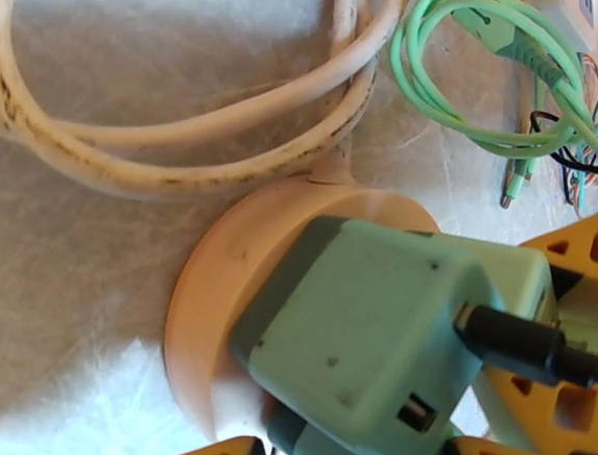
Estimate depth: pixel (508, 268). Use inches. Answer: It's roughly 3.6 inches from the lens.
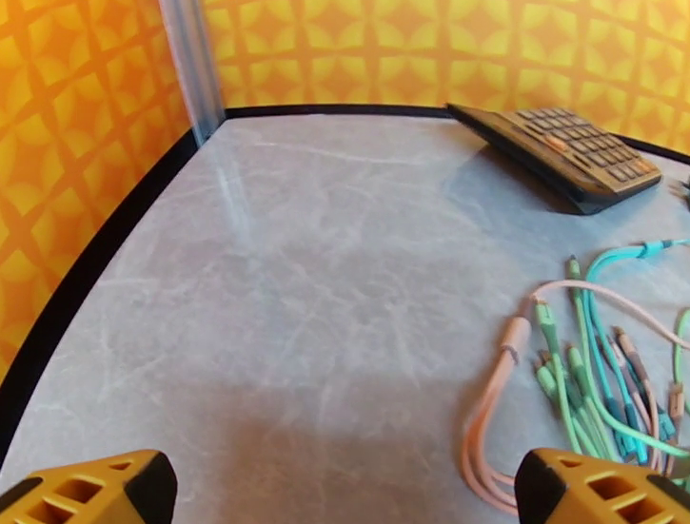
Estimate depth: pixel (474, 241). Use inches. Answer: It's roughly 9.9 inches from the lens.
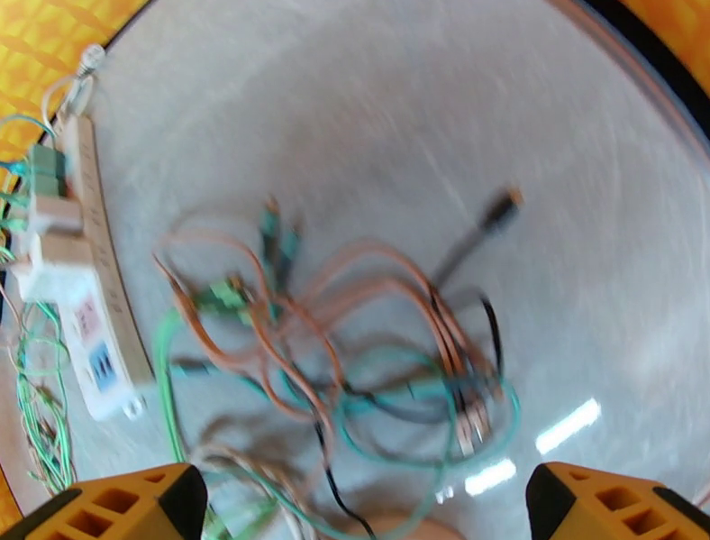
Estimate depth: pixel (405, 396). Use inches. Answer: It's roughly 8.0 inches from the lens.
